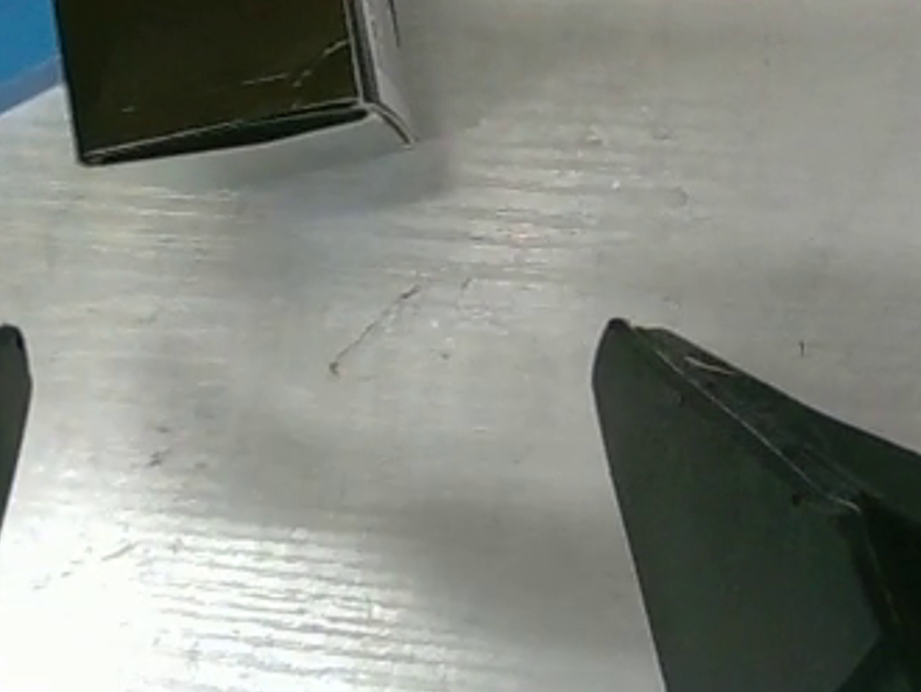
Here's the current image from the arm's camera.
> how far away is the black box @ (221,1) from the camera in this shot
0.14 m
